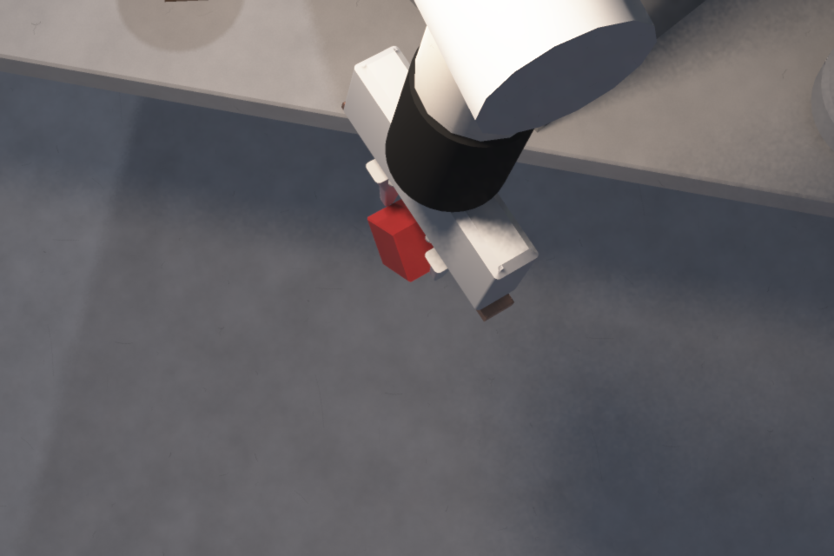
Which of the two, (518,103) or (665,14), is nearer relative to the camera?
(518,103)

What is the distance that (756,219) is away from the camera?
1637 mm

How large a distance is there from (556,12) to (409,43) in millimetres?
497

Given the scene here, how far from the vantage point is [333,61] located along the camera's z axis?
3.172 feet

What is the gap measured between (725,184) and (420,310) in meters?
0.711

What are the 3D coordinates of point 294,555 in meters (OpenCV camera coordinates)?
(-0.133, 0.299, 1.541)

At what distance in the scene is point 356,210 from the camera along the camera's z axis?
1649mm

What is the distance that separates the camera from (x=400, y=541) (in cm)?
154.3

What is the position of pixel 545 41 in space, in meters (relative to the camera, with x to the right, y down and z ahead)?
(0.043, -0.079, 0.478)

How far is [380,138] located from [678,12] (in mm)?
344

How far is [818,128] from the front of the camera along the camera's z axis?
0.940 meters

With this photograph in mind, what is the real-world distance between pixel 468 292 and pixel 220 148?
103.4 cm

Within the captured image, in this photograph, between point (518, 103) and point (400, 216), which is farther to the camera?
point (400, 216)

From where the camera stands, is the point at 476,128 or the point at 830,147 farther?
the point at 830,147

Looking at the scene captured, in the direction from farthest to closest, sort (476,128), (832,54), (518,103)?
(832,54), (476,128), (518,103)

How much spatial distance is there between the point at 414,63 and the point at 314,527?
40.68 inches

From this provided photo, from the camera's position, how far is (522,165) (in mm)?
1661

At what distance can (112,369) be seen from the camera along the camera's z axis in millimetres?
1602

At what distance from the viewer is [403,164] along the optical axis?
2.054ft

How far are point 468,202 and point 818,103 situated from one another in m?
0.385

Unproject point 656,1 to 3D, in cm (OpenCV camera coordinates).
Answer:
(15.0, -17.3, 89.4)

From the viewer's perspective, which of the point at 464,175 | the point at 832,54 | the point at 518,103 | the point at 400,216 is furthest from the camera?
the point at 832,54

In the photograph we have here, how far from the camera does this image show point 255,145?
167.4 cm
